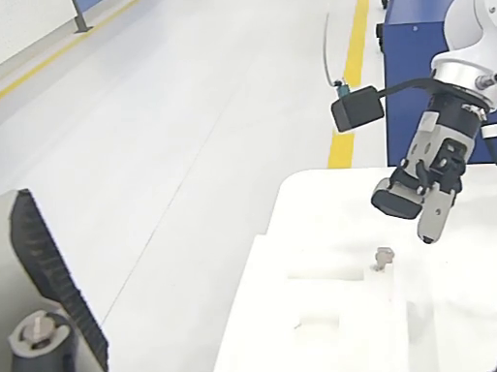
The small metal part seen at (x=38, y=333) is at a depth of 3.3 inches.
